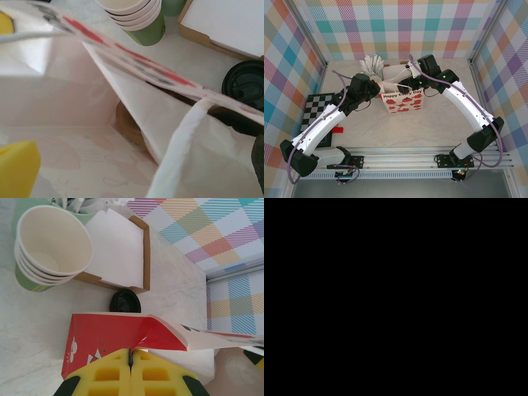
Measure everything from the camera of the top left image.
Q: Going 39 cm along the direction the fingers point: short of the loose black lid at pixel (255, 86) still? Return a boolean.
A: false
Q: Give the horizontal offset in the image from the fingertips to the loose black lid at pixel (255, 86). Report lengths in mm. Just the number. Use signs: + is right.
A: +170
